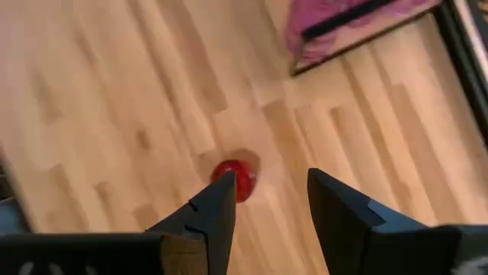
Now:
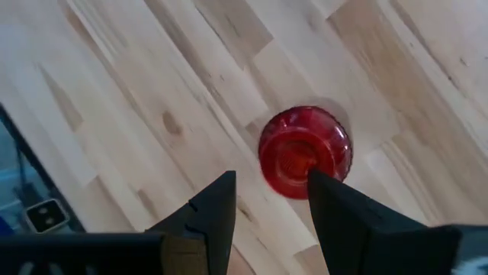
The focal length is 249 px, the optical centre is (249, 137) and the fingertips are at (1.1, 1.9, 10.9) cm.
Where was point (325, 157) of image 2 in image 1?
[244, 185]
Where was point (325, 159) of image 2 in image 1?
[244, 186]
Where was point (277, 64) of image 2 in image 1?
[228, 123]
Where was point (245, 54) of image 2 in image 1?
[209, 111]
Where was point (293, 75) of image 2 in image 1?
[235, 132]
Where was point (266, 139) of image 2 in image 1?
[219, 170]
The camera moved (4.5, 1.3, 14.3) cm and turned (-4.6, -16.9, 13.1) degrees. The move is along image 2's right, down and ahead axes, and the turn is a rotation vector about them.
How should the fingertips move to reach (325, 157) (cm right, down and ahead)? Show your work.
Same point in image 1: (244, 185)
Lens distortion: small
Corrected for the turn = (244, 185) rotated by (4.6, 16.9, -13.1) degrees = (328, 158)
Parallax in x = 328 - 325 = 3 px, too small to triangulate
Estimated depth ≈ 11.6 cm
Right of the camera = (x - centre x) · depth / focal length = (325 - 249) · 11.6 / 249 = 3.5 cm
Down from the camera = (y - centre y) · depth / focal length = (157 - 137) · 11.6 / 249 = 0.9 cm
Offset = (right, down, depth) - fingertips = (3.5, 0.9, 11.6) - (1.1, 1.9, 10.9) = (2.4, -1.0, 0.7) cm
Between the fingers? maybe
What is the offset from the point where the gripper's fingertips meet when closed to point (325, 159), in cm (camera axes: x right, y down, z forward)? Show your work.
Same point in image 1: (244, 186)
Lens distortion: small
Corrected for the turn = (244, 186) rotated by (4.6, 16.9, -13.1) degrees = (328, 159)
Parallax in x = 328 - 325 = 3 px, too small to triangulate
Estimated depth ≈ 11.6 cm
Right of the camera = (x - centre x) · depth / focal length = (325 - 249) · 11.6 / 249 = 3.5 cm
Down from the camera = (y - centre y) · depth / focal length = (159 - 137) · 11.6 / 249 = 1.0 cm
Offset = (right, down, depth) - fingertips = (3.5, 1.0, 11.6) - (1.1, 1.9, 10.9) = (2.4, -0.9, 0.7) cm
Between the fingers? maybe
